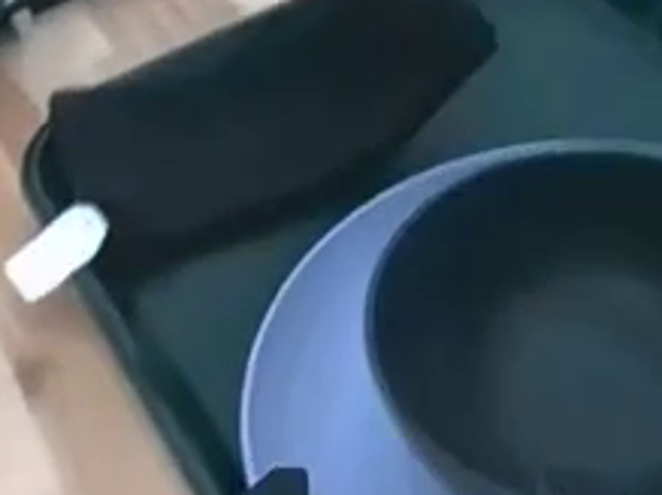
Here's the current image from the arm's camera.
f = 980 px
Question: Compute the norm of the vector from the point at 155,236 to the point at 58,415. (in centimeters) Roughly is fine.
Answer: 11 cm

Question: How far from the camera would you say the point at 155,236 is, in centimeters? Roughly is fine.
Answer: 49 cm

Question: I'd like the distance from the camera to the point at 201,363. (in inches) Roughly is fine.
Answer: 17 in

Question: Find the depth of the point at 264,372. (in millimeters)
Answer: 381 mm

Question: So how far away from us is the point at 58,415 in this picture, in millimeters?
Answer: 425 mm

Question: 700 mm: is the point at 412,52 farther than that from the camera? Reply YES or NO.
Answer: NO

